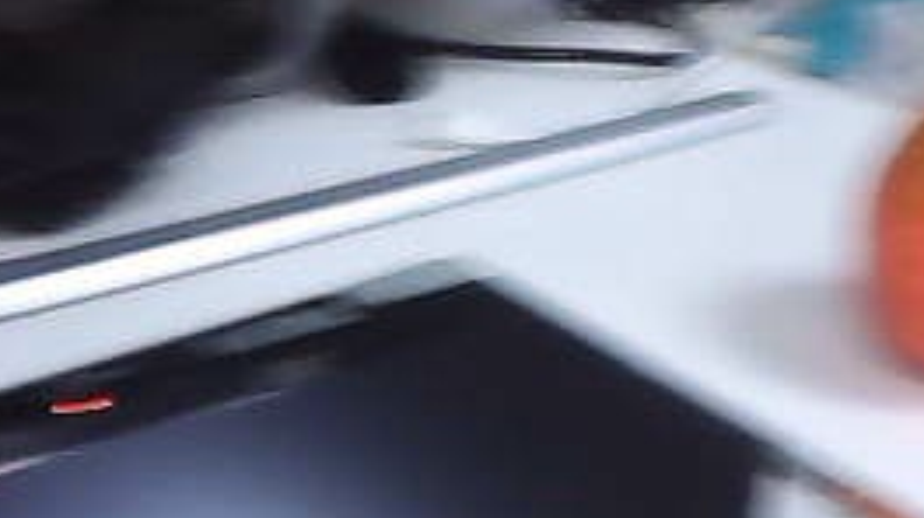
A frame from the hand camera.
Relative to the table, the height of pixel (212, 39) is 30 mm.
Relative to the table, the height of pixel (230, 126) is 0 mm.
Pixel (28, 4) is 32 mm above the table.
